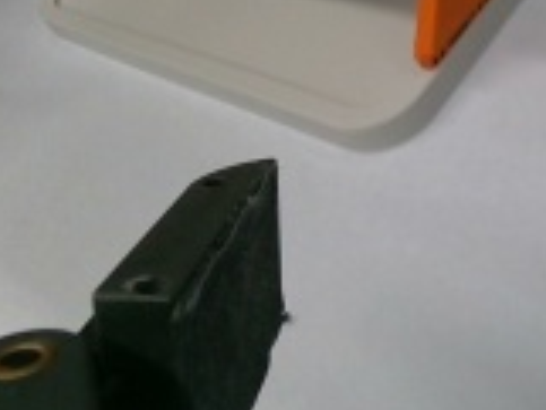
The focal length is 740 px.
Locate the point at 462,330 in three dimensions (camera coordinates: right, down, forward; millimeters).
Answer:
(49, 32, 185)

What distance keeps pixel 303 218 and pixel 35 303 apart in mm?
99

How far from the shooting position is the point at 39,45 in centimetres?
38.3

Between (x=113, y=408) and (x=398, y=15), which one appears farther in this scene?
(x=398, y=15)

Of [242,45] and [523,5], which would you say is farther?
[242,45]

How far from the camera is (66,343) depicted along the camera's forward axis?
0.074 metres

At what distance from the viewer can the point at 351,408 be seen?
18.9 centimetres

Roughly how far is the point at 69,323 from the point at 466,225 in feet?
0.436

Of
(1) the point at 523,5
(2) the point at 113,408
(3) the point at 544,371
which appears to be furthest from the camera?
(1) the point at 523,5

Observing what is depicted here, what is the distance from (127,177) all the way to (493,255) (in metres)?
0.149

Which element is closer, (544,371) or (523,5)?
(544,371)

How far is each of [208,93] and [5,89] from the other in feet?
0.421

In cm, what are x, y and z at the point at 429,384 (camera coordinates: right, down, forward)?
(3.9, 4.5, 18.2)

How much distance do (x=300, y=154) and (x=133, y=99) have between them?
0.096 m

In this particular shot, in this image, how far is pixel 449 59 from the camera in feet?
0.747

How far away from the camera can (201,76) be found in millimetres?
285

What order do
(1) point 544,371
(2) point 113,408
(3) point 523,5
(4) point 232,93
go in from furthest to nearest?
(4) point 232,93
(3) point 523,5
(1) point 544,371
(2) point 113,408

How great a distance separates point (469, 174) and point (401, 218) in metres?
0.024

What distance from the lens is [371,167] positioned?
0.233 metres

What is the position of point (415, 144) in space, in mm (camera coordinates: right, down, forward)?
(45, -19, 229)

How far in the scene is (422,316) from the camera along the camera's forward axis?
0.633 ft

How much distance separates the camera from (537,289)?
181 millimetres

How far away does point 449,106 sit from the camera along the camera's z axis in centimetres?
23.1
